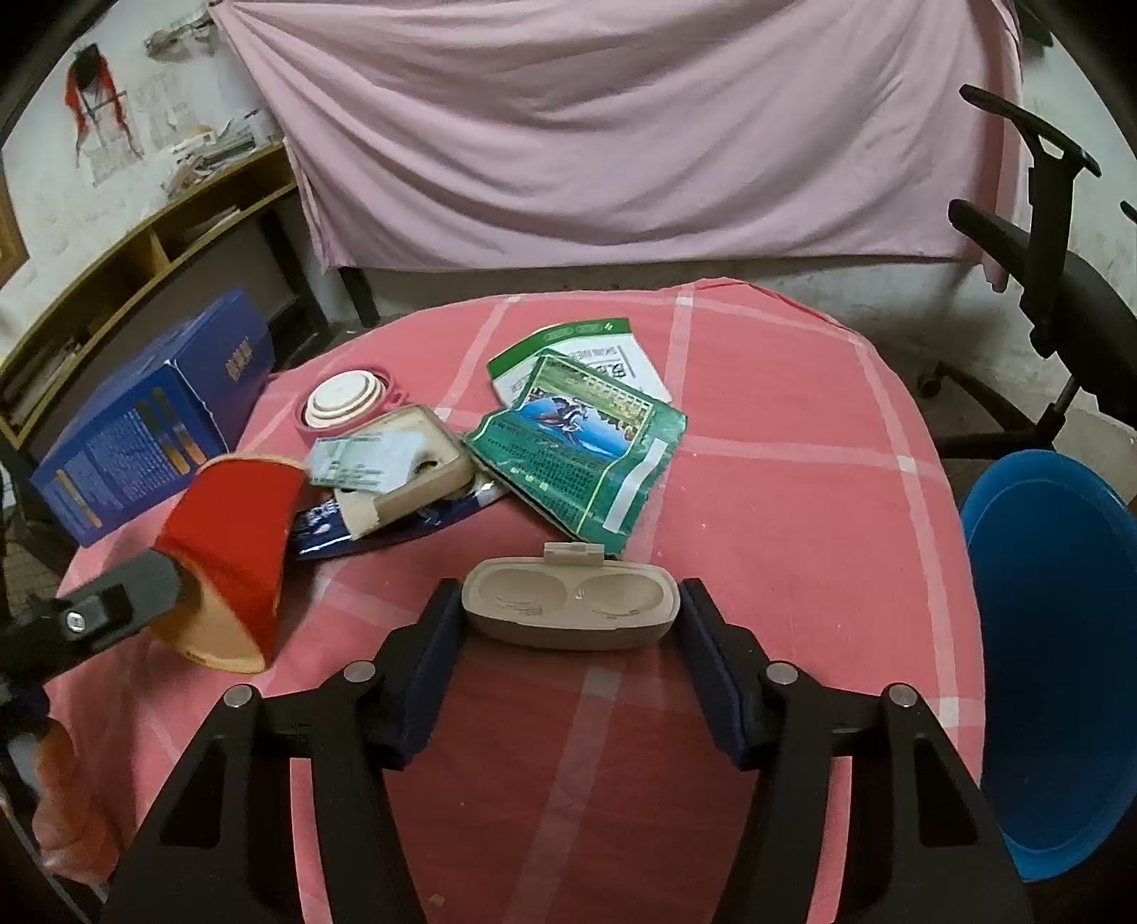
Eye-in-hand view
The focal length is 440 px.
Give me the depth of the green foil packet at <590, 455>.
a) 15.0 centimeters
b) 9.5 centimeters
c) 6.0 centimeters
a
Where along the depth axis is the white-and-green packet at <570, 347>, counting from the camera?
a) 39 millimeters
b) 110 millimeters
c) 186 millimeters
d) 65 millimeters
c
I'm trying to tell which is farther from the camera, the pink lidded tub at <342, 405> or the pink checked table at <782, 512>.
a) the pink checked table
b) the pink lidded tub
b
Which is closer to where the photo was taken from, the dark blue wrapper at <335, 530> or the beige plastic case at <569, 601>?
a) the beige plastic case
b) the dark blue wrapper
a
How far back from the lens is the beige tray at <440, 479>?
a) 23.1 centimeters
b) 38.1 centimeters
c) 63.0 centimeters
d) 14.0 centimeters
d
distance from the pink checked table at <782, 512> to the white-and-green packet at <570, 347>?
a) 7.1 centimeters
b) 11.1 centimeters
b
